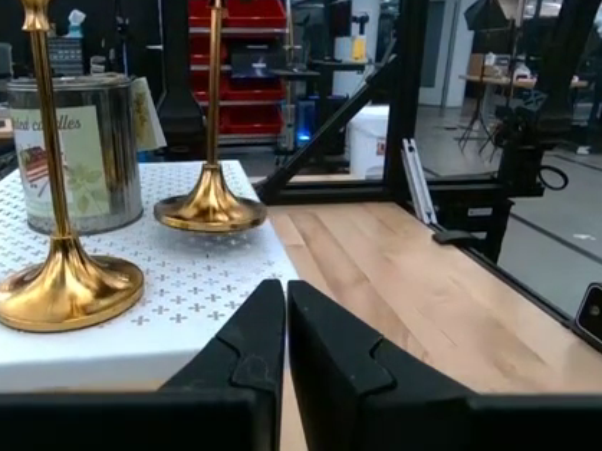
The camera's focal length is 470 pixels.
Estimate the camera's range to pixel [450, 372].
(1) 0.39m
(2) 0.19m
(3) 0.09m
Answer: 1
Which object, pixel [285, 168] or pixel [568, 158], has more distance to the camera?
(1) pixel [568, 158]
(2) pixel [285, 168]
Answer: 1
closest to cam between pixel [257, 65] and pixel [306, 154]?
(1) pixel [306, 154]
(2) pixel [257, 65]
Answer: 1
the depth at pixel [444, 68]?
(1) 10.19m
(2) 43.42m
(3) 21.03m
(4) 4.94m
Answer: 4
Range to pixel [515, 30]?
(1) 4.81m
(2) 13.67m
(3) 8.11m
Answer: 1
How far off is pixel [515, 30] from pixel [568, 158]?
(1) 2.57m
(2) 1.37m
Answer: 2
